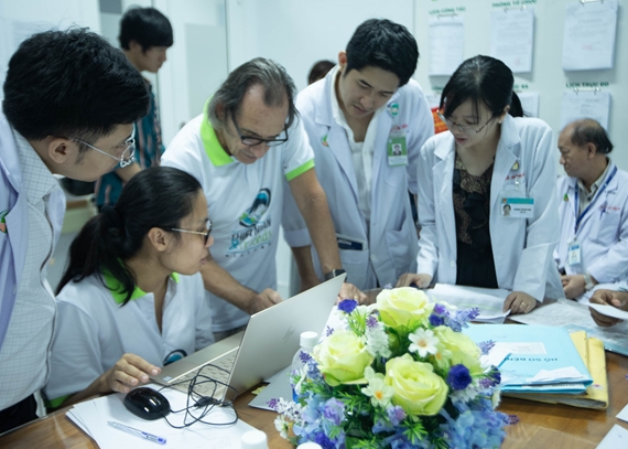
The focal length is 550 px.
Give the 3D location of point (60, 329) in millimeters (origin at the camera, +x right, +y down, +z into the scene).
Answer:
(-659, 272, 1415)

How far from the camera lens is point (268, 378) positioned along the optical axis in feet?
4.36

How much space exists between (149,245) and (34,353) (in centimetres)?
45

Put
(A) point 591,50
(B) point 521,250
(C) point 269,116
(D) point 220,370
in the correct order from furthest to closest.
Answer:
(A) point 591,50 > (B) point 521,250 > (C) point 269,116 > (D) point 220,370

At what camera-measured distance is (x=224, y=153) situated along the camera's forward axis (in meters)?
1.82

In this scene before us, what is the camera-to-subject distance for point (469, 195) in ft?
6.59

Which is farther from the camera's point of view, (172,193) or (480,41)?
(480,41)

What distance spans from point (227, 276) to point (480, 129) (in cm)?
99

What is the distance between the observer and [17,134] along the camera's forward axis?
1066 millimetres

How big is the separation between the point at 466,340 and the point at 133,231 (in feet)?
3.42

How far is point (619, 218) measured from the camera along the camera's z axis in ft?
9.21

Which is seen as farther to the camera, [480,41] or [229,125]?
[480,41]

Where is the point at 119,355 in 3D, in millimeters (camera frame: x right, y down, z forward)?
(-547, 369, 1535)

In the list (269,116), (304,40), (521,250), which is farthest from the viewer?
(304,40)

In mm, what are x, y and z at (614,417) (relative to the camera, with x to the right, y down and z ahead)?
(624, 401, 1139)

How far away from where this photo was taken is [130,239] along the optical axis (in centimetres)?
155

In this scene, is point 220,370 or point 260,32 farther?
point 260,32

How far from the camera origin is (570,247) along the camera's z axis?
9.60 ft

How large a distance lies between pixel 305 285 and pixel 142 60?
1.44m

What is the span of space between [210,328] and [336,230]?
74 centimetres

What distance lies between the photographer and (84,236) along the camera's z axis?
1.58 m

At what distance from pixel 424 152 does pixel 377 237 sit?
0.42 metres

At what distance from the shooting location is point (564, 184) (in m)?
3.05
